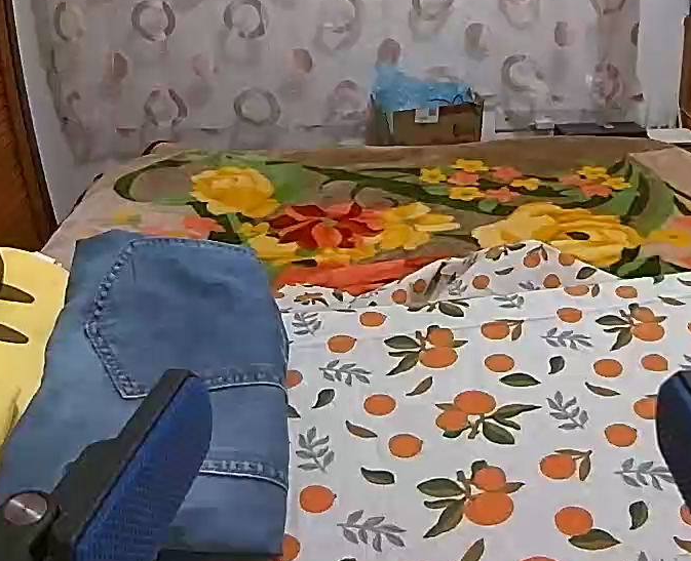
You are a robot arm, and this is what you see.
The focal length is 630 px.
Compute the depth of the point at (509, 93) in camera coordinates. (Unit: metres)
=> It's 2.075m away.
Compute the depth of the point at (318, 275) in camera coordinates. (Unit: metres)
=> It's 1.039m away.
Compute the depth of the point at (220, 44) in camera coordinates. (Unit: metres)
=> It's 1.983m away.
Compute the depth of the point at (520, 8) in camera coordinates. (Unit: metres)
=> It's 1.928m away.
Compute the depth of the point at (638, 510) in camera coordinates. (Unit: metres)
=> It's 0.305m away.
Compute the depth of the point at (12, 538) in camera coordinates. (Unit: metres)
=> It's 0.073m away.
